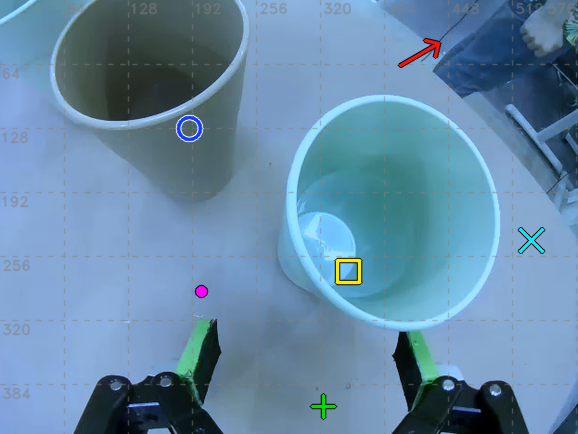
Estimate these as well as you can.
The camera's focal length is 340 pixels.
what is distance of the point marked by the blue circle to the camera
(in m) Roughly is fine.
0.12
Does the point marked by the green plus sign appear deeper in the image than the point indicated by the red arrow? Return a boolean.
False
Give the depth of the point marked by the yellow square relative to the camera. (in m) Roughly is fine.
0.26
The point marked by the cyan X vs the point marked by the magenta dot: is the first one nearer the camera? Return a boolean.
False
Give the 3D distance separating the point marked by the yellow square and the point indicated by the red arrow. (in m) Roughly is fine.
1.78
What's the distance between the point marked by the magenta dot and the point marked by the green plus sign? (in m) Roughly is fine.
0.14
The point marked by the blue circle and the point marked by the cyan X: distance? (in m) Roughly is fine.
0.36
